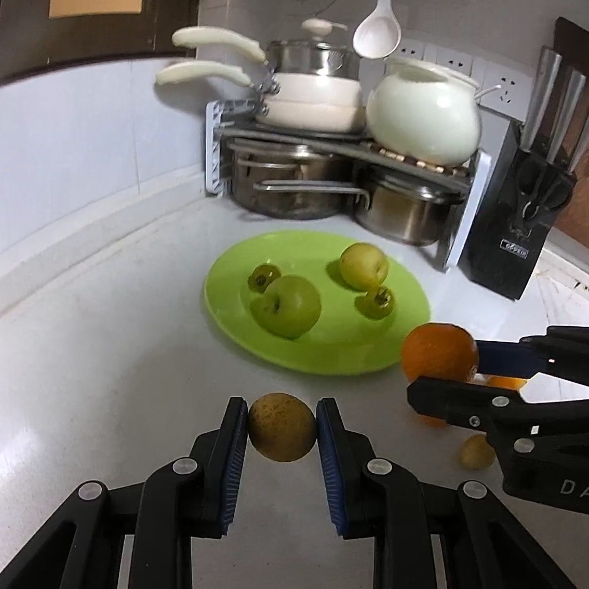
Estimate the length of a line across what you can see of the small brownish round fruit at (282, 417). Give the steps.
Physical size ~ 2.6 cm
Edge pixels: (282, 393), (282, 462)
Apparent size = 462 - 393 = 69 px
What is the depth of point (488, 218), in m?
0.336
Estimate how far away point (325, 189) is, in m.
0.388
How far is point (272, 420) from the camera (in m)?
0.109
